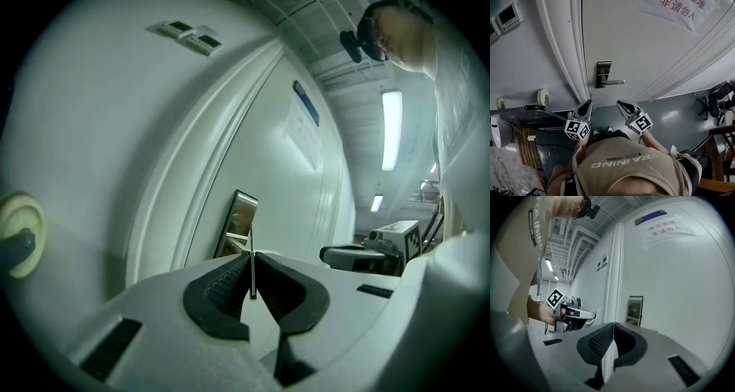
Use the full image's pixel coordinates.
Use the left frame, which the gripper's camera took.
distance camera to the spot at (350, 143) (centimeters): 125
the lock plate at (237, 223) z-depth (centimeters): 27
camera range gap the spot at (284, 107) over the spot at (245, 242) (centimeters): 10
